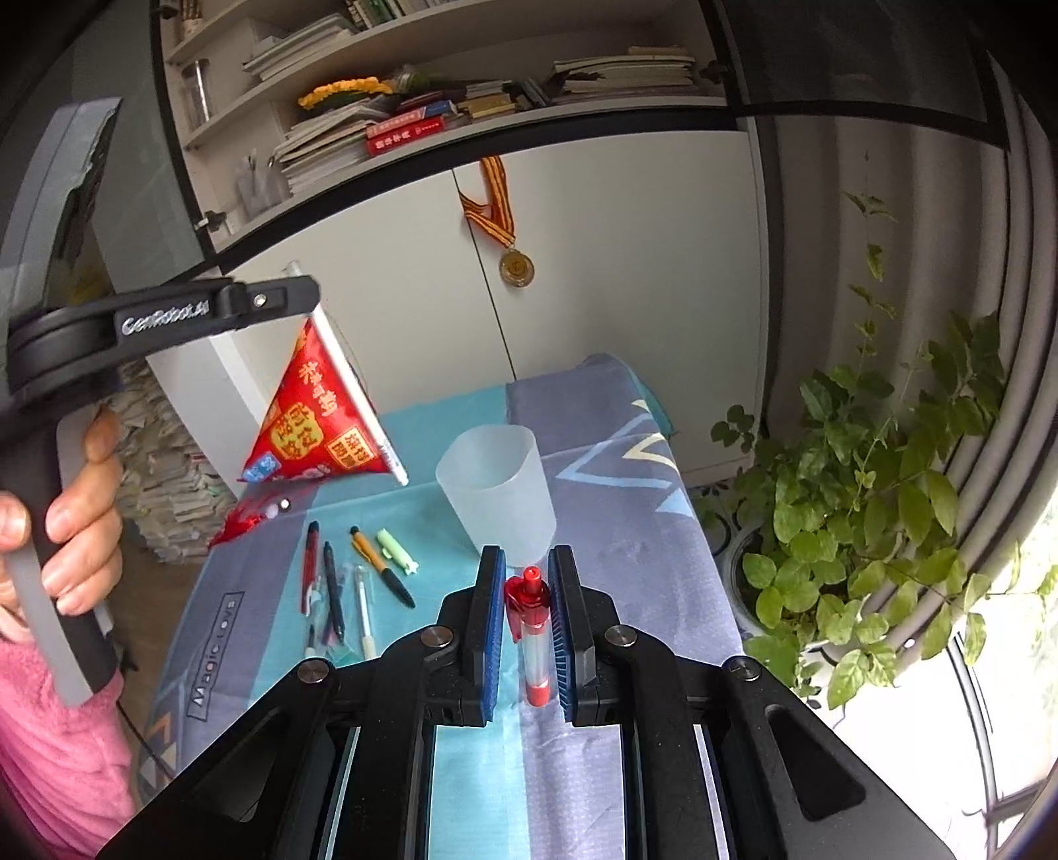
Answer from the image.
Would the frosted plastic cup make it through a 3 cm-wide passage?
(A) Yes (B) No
(B)
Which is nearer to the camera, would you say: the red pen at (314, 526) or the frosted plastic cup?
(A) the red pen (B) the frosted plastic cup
(B)
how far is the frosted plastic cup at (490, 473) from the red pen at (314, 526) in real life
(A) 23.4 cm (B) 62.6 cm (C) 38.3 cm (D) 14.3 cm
(A)
